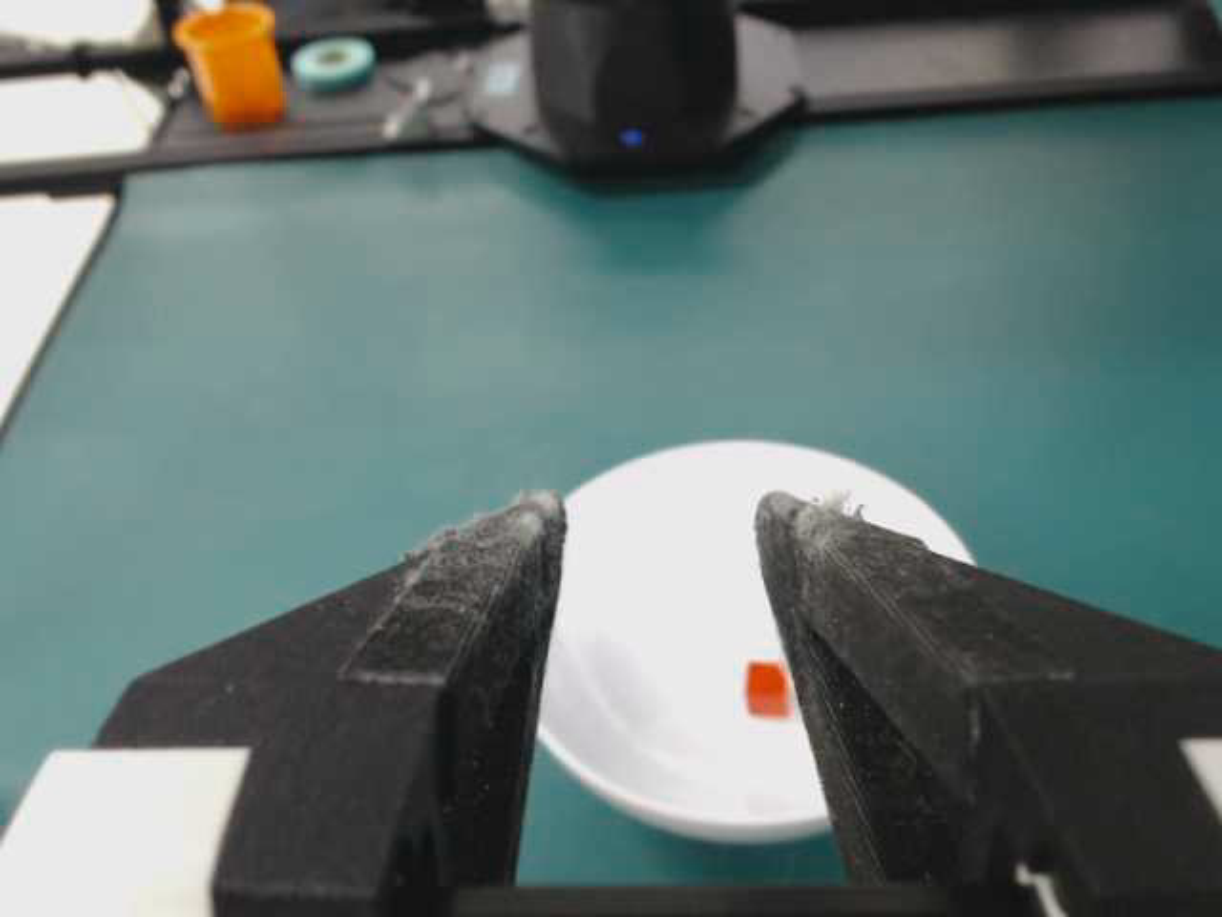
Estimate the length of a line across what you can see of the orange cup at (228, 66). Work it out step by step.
True size ≈ 5.2 cm
Edges: (194, 71), (277, 60)
Size in the image = √((277 - 194)² + (71 - 60)²) = 84 px
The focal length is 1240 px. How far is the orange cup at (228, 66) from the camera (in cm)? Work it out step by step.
Depth = focal length × true size / size in the image = 1240 × 5.2 / 84 = 76.8 cm
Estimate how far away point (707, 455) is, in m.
0.442
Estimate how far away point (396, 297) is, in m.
0.642
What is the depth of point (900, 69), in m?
0.785
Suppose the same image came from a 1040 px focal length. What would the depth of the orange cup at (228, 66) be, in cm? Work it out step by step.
Depth = focal length × true size / size in the image = 1040 × 5.2 / 84 = 64.4 cm
